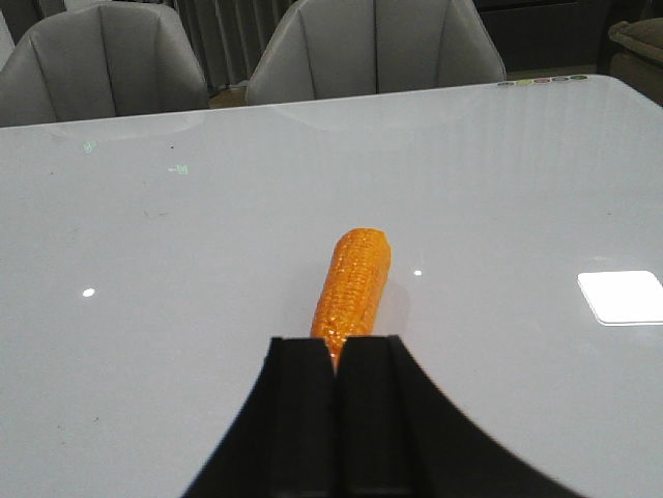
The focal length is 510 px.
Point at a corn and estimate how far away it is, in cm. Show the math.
Position in the image: (355, 280)
Endpoints: (323, 287), (378, 303)
Apparent size = √((378 − 323)² + (303 − 287)²) = 57 px
Actual size ≈ 4.0 cm
Depth = focal length × actual size / apparent size = 510 × 4.0 / 57 = 35.8 cm
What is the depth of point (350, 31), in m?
1.005
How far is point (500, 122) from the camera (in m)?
0.703
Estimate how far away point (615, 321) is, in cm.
35.1
